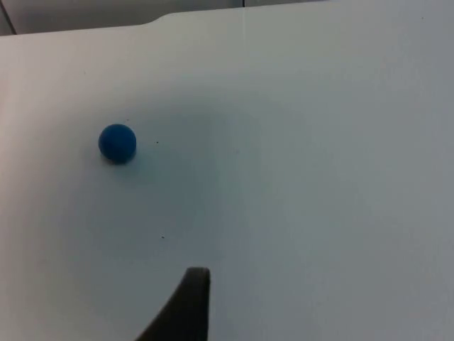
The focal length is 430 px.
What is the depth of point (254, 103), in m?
0.576
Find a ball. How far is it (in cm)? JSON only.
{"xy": [117, 142], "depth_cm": 48.5}
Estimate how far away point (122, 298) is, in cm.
40.5
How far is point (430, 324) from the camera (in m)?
0.380
